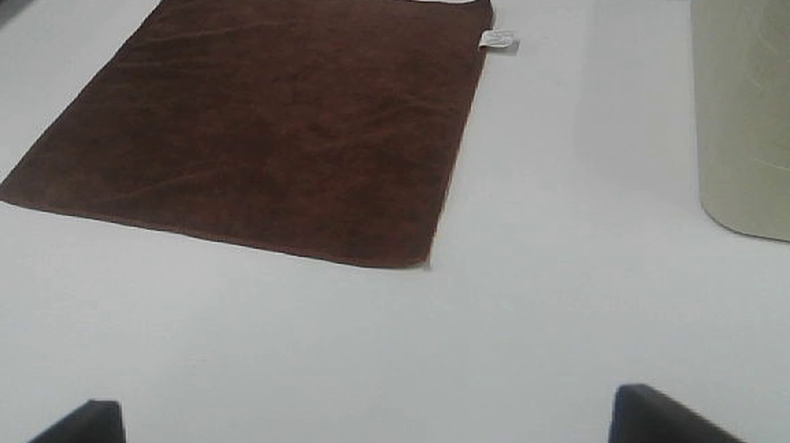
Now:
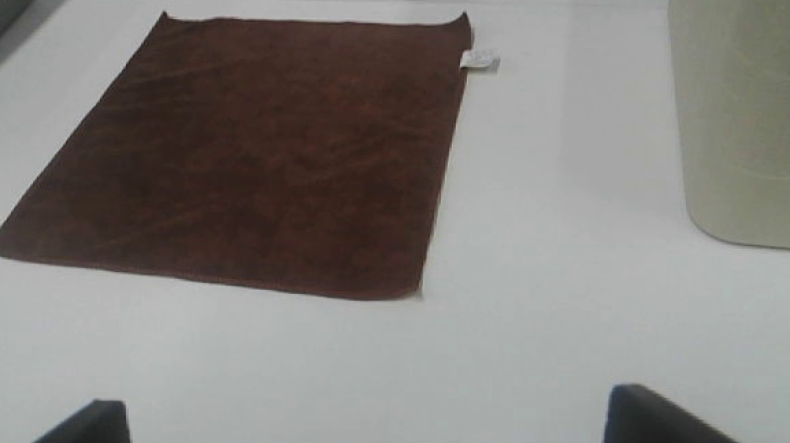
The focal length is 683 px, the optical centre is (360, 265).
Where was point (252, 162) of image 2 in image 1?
[266, 126]
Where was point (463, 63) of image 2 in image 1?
[483, 42]
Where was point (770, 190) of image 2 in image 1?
[786, 181]
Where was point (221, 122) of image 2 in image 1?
[236, 85]
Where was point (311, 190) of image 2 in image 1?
[323, 158]
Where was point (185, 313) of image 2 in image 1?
[191, 270]
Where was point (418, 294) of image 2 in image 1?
[426, 265]
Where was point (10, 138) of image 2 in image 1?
[22, 88]
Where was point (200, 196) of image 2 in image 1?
[212, 156]
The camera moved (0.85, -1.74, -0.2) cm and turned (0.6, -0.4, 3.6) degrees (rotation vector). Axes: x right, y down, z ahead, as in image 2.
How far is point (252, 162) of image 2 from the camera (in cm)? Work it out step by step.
Match in image 1: (266, 126)
Lens distortion: small
With the camera's turn undone = (266, 126) rotated by (-0.6, 0.4, -3.6) degrees = (263, 140)
Shift in y = 140 - 162 = -22 px
Pixels from centre = 140 - 265 = -125 px
Depth = (focal length * move down - pixels from centre * move ahead) / shift = (683 * (-1.74) - (-125) * (-0.2)) / (-22) = (-1188.42 - 25) / (-22) = -1213.42 / (-22) = 55.2 cm
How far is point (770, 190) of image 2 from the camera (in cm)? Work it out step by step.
Match in image 1: (786, 181)
Lens distortion: small
With the camera's turn undone = (786, 181) rotated by (-0.6, 0.4, -3.6) degrees = (786, 161)
Shift in y = 161 - 190 = -29 px
Pixels from centre = 161 - 265 = -104 px
Depth = (focal length * move down - pixels from centre * move ahead) / shift = (683 * (-1.74) - (-104) * (-0.2)) / (-29) = (-1188.42 - 20.8) / (-29) = -1209.22 / (-29) = 41.7 cm
